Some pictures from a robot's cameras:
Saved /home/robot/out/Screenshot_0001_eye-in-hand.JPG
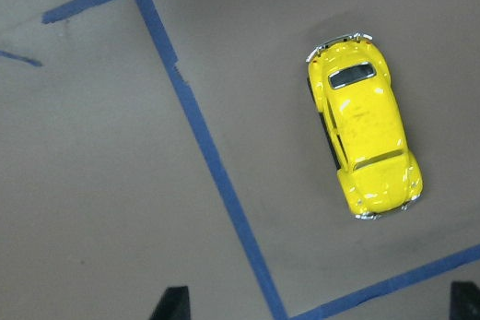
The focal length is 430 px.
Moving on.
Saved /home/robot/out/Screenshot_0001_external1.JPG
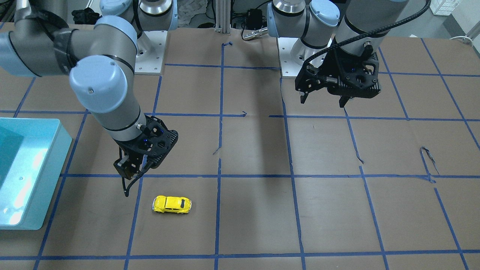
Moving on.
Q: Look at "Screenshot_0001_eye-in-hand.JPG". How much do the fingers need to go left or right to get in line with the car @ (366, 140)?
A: 33 millimeters right
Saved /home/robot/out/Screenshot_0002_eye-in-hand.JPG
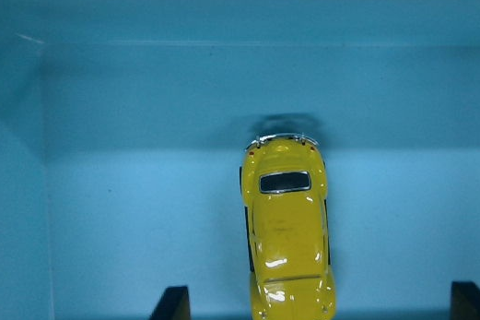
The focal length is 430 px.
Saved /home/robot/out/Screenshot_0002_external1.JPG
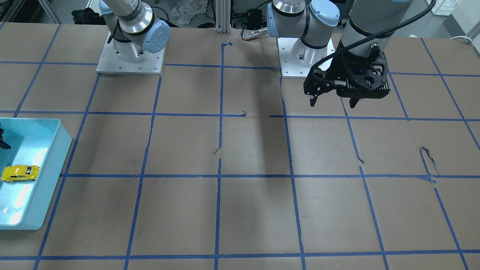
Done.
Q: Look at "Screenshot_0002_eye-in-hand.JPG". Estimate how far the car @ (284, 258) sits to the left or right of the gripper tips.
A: 13 millimeters left
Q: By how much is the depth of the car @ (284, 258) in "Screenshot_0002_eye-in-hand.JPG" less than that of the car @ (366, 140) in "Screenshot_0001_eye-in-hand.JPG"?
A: 33 millimeters
